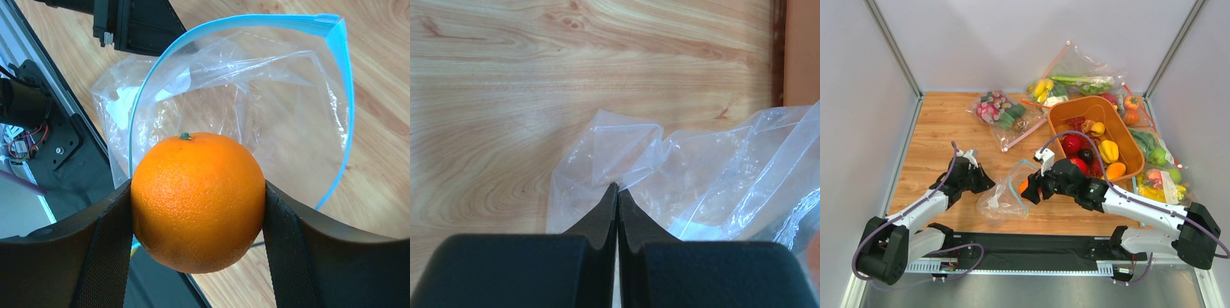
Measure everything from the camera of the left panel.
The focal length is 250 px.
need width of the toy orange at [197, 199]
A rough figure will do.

approx. 6 cm

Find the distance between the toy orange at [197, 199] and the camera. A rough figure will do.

approx. 10 cm

